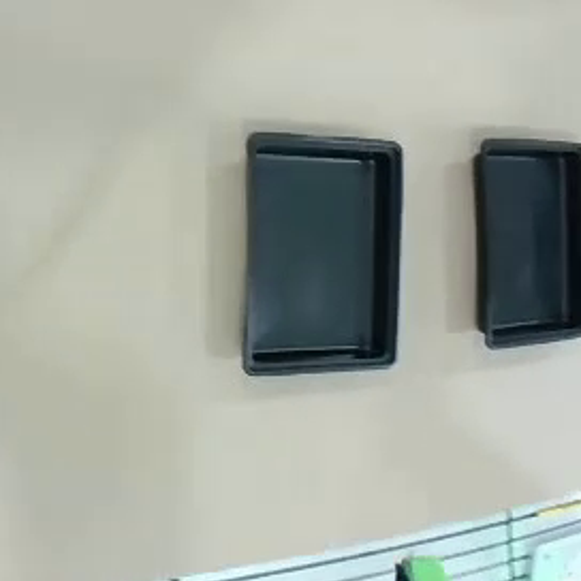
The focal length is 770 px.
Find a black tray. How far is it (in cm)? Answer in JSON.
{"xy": [323, 193], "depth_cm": 62.6}
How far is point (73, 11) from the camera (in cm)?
54.9
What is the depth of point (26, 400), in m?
0.585
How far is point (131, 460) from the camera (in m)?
0.615
